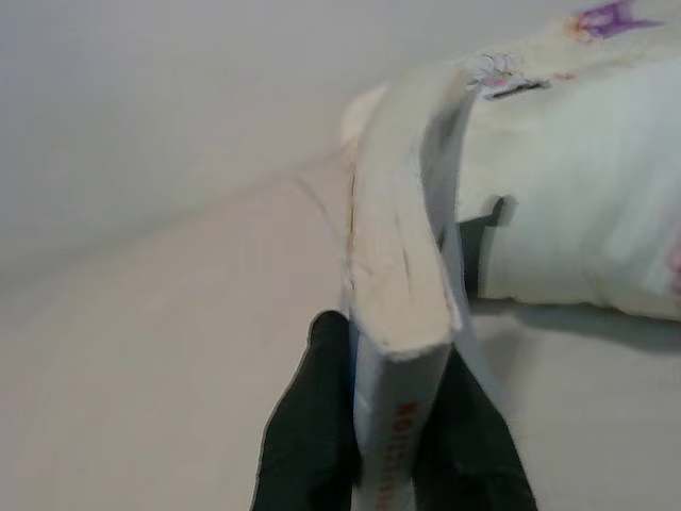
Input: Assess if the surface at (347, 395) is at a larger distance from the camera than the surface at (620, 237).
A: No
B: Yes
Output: A
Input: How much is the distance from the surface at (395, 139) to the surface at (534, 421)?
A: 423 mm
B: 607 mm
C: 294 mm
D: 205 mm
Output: D
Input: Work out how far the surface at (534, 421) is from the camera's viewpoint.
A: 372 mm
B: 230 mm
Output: B
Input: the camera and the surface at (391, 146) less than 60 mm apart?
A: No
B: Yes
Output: A
